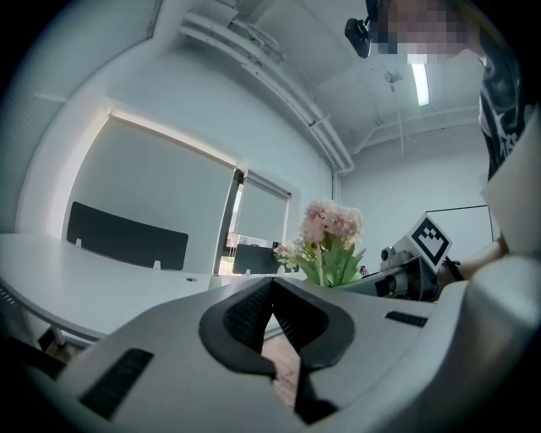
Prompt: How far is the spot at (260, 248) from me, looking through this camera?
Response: 1.017m

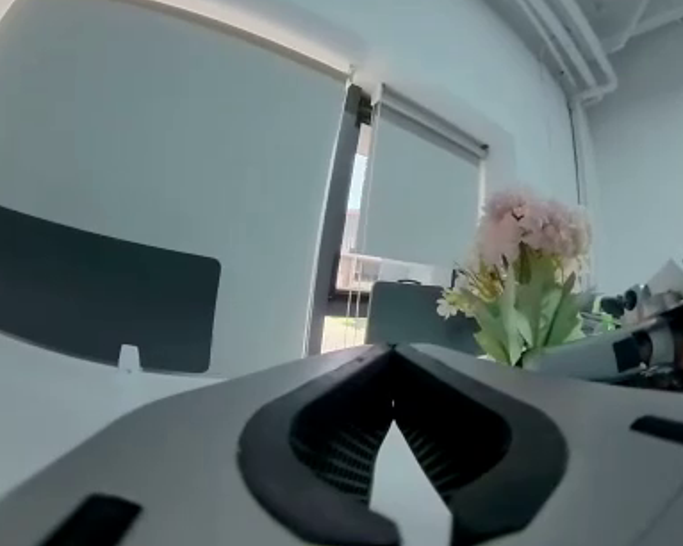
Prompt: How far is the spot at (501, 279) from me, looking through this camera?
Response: 0.191m

